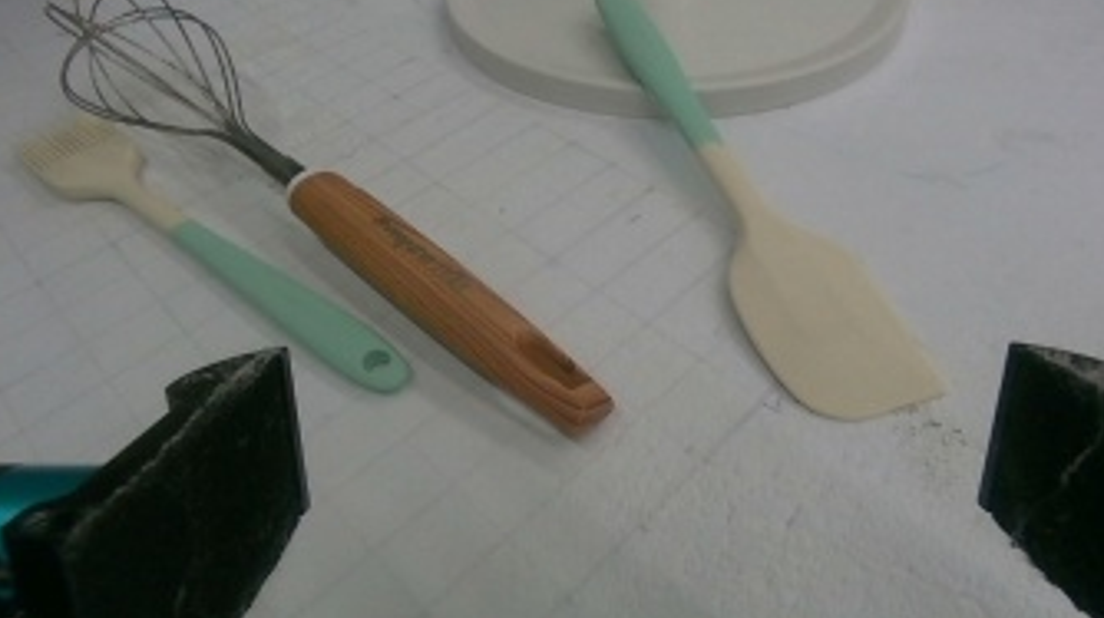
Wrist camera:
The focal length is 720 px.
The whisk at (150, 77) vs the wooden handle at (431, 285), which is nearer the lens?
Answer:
The wooden handle is closest.
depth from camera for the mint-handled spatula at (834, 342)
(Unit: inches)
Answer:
Roughly 7.7 inches from the viewpoint.
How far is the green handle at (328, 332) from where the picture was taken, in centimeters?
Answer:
About 20.3 centimeters from the camera.
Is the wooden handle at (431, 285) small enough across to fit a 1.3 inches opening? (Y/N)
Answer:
Y
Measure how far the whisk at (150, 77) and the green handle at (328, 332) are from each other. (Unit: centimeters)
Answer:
Best guess: 19.5 centimeters.
